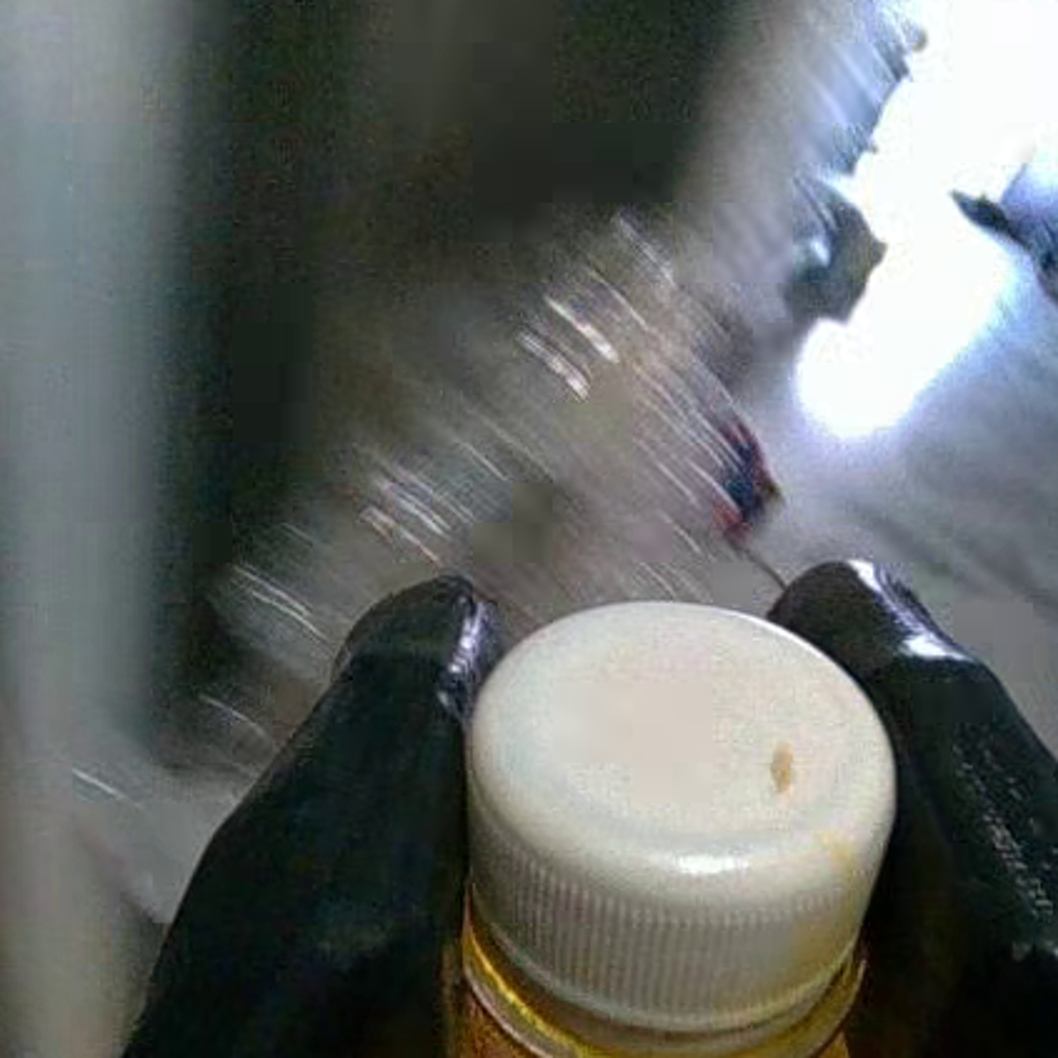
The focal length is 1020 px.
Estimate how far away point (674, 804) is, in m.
0.063
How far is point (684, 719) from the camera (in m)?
0.069
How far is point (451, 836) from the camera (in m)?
0.064
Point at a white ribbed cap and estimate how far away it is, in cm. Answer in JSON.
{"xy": [684, 789], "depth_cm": 6.4}
